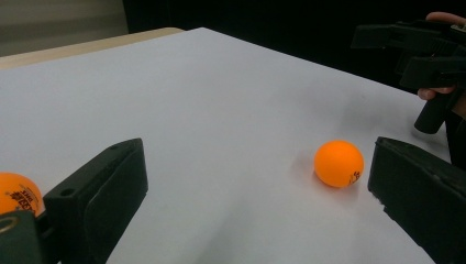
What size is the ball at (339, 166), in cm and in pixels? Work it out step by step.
Real size ~ 3.9 cm
Edge pixels: (339, 140), (339, 187)
Size in pixels = 187 - 140 = 47 px
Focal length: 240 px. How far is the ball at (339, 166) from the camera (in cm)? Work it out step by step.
Distance = focal length * real size / size in pixels = 240 * 3.9 / 47 = 19.9 cm
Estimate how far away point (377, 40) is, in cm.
26.0
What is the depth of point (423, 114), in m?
0.274
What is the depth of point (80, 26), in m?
1.381
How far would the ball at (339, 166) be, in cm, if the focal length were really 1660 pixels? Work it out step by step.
Distance = focal length * real size / size in pixels = 1660 * 3.9 / 47 = 137.7 cm
